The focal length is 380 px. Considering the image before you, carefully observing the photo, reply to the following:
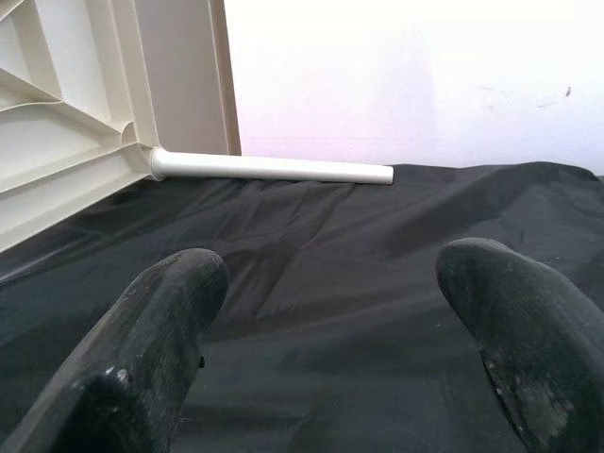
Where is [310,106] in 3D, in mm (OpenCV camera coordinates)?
(15, -198, 643)

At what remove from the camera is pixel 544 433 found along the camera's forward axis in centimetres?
6.4

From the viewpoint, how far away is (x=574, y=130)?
21.30 inches

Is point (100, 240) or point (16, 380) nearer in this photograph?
point (16, 380)

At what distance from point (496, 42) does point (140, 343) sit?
0.633 meters

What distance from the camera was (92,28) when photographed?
1.603ft

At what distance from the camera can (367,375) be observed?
0.231 meters

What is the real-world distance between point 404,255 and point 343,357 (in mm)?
145

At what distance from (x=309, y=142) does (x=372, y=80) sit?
0.144 meters

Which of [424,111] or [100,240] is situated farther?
[424,111]

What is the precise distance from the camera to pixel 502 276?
0.076 meters

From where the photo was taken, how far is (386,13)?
0.575 m

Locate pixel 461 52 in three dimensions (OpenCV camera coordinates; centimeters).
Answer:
(23.4, -25.2, 55.6)

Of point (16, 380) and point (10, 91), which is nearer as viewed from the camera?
point (16, 380)

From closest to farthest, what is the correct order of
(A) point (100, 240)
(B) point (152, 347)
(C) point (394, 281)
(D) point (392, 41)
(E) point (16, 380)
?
(B) point (152, 347)
(E) point (16, 380)
(C) point (394, 281)
(A) point (100, 240)
(D) point (392, 41)

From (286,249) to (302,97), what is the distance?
0.351 metres

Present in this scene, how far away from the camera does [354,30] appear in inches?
23.28

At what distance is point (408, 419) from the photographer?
202mm

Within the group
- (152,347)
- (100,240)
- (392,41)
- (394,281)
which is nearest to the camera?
(152,347)

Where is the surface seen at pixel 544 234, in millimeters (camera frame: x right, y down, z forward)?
(242, 11, 377)

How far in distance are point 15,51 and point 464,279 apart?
46.9 centimetres

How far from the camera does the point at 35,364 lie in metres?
0.258

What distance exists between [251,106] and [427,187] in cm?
33.4
